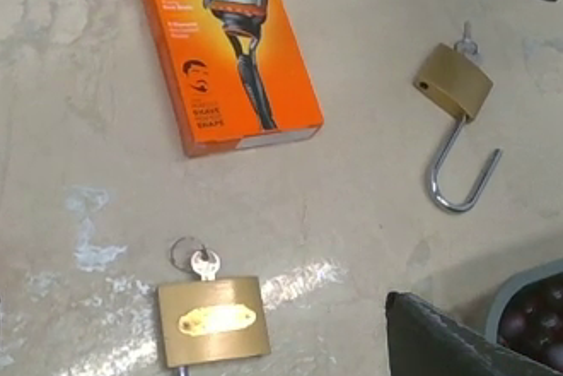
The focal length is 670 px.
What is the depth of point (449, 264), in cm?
49.0
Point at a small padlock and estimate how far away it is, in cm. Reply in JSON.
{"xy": [212, 317], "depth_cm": 41.0}
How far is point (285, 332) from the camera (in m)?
0.436
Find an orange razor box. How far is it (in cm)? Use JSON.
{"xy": [239, 86], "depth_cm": 46.6}
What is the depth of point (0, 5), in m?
0.462
